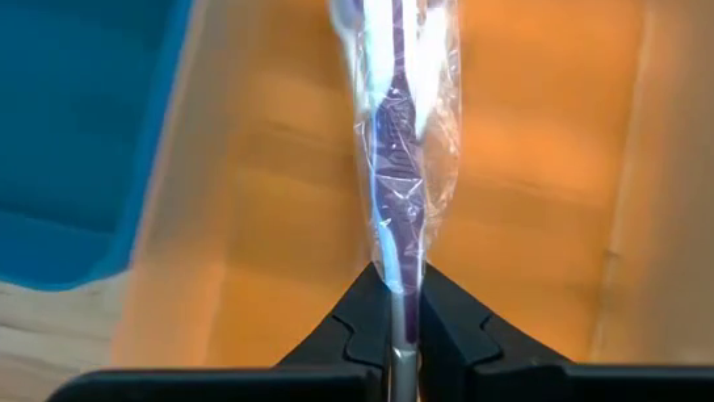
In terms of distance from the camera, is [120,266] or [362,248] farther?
[362,248]

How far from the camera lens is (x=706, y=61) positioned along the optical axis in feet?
0.56

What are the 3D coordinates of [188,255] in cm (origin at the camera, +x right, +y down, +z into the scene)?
(-7.3, 2.4, 18.4)

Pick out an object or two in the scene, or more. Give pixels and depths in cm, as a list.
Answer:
- purple-and-white wrapped toothbrush (391,137): 9.3 cm

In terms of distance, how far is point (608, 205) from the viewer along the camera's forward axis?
19.2cm

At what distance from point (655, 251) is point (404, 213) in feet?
0.49

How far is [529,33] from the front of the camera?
0.642 feet

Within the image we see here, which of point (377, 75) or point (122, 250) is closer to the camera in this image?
point (377, 75)

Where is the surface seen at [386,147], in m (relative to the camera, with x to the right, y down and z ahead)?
(0.006, -0.012, 0.093)

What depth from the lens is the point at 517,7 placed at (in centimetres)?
19.6

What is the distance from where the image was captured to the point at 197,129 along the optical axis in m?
0.19

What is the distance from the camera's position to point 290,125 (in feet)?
0.62

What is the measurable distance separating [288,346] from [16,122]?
153 millimetres

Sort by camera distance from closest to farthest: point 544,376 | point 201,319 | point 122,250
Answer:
point 544,376 → point 122,250 → point 201,319

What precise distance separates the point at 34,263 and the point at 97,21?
0.374 ft

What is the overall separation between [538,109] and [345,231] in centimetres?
10.4

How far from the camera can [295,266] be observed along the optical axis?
0.18 meters

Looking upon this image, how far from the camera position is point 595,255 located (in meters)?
0.19
